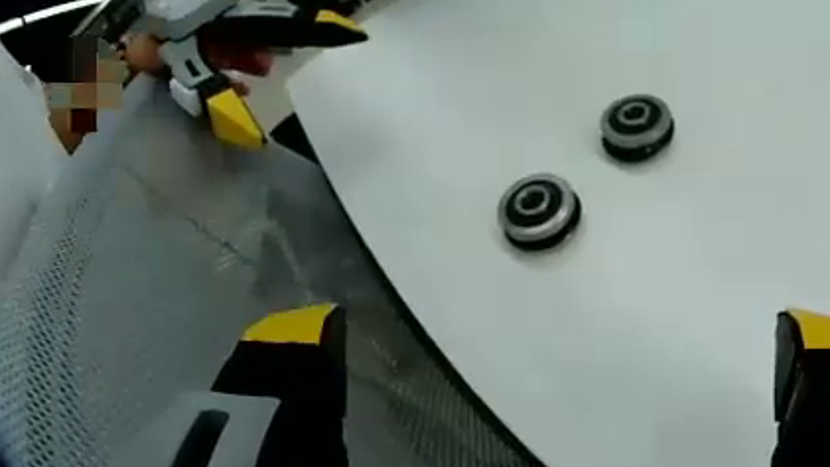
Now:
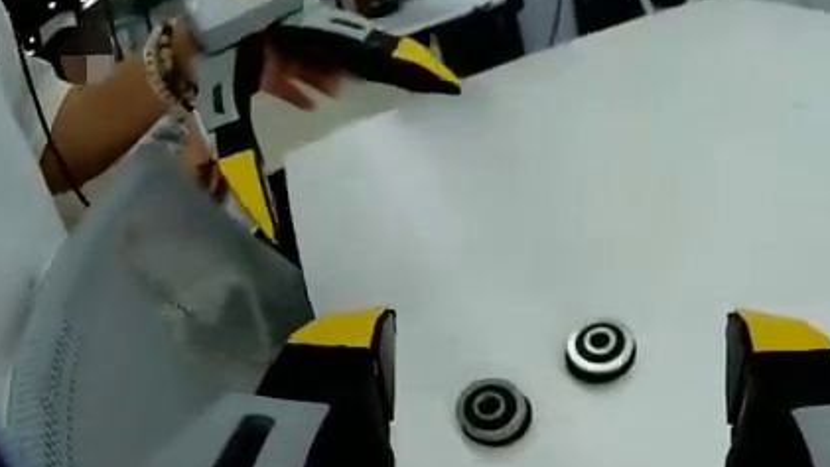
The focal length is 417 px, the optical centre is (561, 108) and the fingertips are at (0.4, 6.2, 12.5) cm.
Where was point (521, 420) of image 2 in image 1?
[568, 212]
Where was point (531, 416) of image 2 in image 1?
[578, 206]
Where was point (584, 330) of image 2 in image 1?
[616, 107]
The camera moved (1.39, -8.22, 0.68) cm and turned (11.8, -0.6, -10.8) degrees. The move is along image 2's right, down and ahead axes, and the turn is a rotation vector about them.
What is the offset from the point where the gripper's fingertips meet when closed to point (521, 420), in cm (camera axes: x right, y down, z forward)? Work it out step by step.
Same point in image 1: (568, 212)
Lens distortion: too large to triangulate
Estimated depth ≈ 18.1 cm
Right of the camera ≈ -2.2 cm
Down from the camera ≈ 17.1 cm
From the fingertips = (right, down, depth) − fingertips = (-2.2, 17.1, 18.1) − (0.4, 6.2, 12.5) = (-2.6, 10.9, 5.6) cm
Would closing now pinch that exact spot? no
